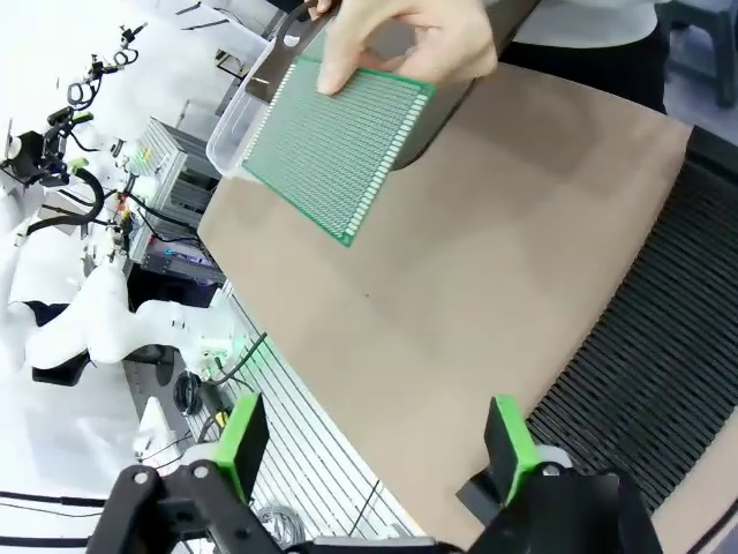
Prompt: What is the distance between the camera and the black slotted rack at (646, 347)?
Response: 34.3 cm

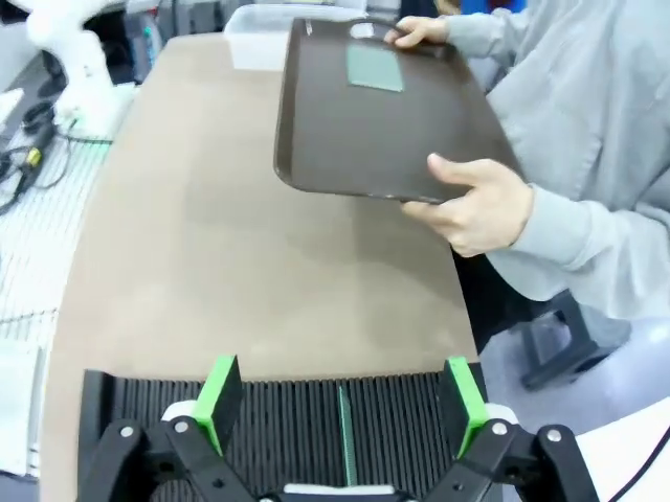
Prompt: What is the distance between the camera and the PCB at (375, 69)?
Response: 49.5 cm

